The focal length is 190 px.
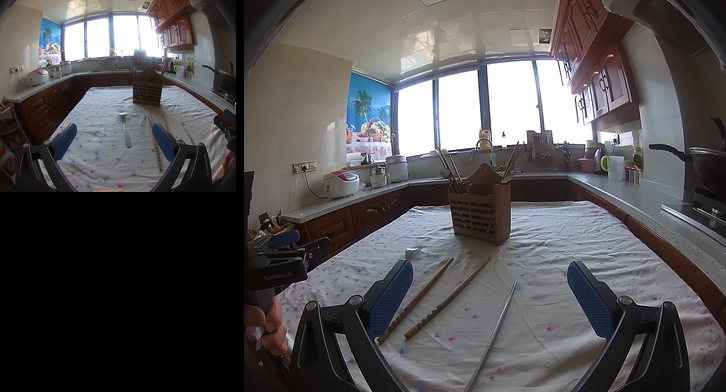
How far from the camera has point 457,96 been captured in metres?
2.07

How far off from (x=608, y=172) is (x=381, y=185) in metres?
1.86

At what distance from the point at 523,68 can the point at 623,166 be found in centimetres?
174.4

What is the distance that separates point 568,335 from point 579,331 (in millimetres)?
15

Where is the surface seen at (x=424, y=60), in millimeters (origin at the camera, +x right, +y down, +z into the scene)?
(-804, -1839, 1678)

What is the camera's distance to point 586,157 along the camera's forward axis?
5.137 ft

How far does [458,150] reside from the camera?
2.20 meters

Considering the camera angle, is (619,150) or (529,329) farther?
(619,150)

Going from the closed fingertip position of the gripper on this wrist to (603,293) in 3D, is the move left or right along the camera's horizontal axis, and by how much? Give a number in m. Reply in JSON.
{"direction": "right", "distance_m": 0.052}

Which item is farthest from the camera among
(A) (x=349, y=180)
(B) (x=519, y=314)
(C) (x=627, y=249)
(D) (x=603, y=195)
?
(A) (x=349, y=180)

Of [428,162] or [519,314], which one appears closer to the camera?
[519,314]

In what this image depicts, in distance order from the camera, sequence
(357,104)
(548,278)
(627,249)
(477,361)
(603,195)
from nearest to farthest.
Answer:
(477,361), (548,278), (627,249), (603,195), (357,104)

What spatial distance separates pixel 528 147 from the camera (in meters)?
1.72

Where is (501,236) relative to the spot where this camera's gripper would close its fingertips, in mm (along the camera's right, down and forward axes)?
(29, 34, 302)

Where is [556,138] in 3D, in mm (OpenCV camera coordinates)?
(786, -791, 1942)

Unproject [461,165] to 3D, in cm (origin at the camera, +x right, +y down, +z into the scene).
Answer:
(-30.9, -46.6, 204.3)

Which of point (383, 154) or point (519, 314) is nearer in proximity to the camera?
point (519, 314)

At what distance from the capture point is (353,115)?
148.6 centimetres

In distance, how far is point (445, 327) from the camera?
7.60 inches

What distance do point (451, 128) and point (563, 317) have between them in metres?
2.37

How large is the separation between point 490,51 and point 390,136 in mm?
1752

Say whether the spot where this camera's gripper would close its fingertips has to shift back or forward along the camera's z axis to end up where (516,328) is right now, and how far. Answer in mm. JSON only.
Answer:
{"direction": "forward", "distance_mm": 58}

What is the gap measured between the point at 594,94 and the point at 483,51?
1458 mm

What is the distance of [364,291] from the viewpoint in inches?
9.67

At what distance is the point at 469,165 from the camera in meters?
2.02

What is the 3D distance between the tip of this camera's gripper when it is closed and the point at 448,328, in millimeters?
140

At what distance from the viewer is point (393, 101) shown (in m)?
2.13
